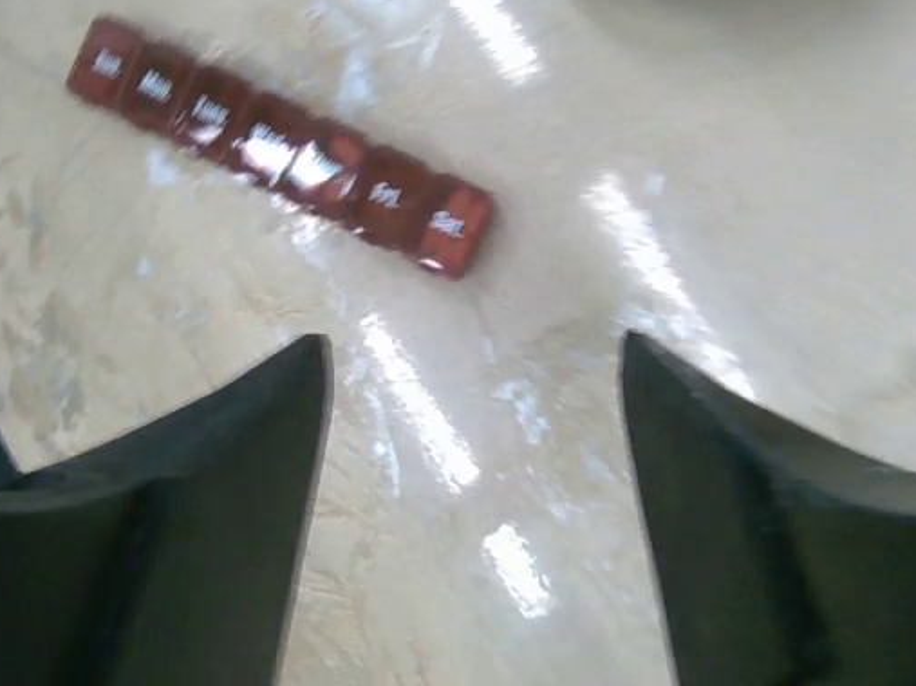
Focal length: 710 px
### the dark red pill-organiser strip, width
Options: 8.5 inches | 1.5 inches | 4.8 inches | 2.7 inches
1.5 inches

